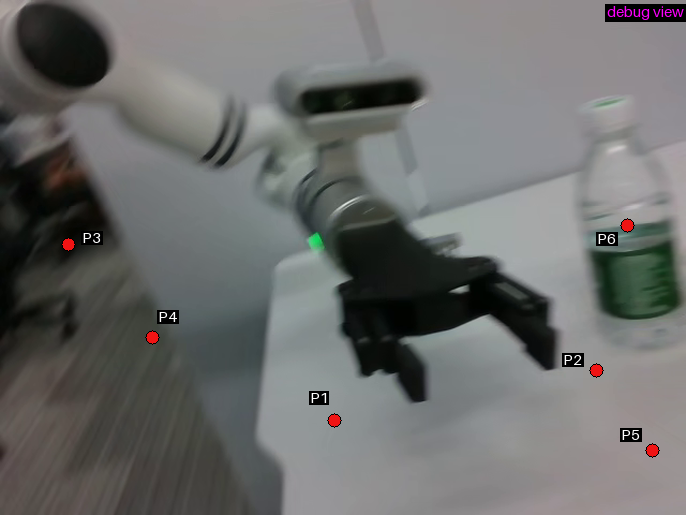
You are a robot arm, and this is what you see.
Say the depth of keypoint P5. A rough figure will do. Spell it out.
thirty-eight centimetres
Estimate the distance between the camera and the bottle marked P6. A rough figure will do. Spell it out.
forty-three centimetres
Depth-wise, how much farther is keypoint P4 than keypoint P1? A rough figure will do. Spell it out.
two hundred eighteen centimetres
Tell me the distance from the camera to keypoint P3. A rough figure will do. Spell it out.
four hundred forty-four centimetres
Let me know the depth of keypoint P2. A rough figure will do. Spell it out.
forty-six centimetres
